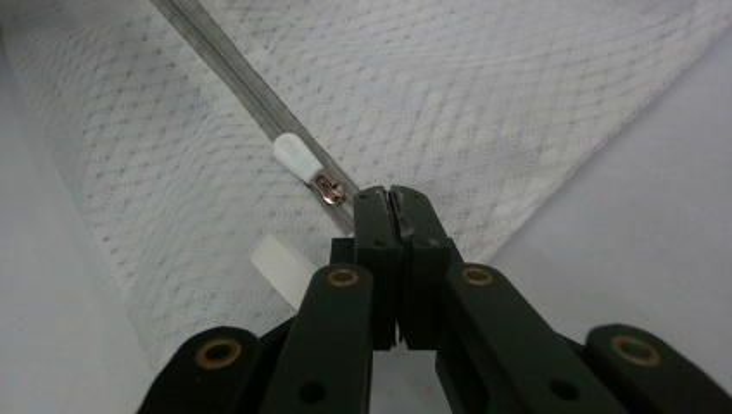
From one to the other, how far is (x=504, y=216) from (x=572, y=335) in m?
0.036

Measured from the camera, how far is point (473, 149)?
0.400 feet

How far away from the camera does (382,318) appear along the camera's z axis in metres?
0.077

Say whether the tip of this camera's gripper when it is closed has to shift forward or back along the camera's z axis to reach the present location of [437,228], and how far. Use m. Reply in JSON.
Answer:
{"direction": "back", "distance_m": 0.034}

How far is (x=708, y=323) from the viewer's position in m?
0.093

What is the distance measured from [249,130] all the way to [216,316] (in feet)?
0.238

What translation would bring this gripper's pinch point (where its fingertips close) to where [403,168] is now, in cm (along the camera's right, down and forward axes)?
(0.4, -1.9, 1.3)

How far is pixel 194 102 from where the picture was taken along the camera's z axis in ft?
0.501

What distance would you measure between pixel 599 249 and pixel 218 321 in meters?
0.107

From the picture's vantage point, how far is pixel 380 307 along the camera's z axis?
0.077m

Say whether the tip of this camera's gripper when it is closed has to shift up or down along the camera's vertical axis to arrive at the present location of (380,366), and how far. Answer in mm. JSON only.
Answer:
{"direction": "down", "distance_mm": 38}

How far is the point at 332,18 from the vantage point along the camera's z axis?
15.8 cm

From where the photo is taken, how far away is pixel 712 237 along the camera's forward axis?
0.100 m

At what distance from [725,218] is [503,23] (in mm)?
93

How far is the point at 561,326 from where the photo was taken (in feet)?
0.327

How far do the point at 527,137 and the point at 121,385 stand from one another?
0.154 meters

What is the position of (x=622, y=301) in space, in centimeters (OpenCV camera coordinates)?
(6.8, 2.5, 9.9)

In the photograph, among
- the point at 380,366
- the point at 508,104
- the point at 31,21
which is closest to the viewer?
the point at 380,366

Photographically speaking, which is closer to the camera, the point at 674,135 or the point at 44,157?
the point at 674,135

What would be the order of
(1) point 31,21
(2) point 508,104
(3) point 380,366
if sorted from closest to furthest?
(3) point 380,366
(2) point 508,104
(1) point 31,21

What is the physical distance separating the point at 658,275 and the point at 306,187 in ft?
0.332

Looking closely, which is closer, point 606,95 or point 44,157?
point 606,95

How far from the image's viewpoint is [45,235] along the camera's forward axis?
151 millimetres

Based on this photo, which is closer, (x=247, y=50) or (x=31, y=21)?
(x=247, y=50)

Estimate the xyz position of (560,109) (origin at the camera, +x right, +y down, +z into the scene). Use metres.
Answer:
(0.063, -0.032, 0.121)

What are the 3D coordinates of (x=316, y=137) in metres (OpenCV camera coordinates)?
(-0.018, -0.025, 0.137)

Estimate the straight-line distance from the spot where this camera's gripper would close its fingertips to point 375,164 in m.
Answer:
0.026
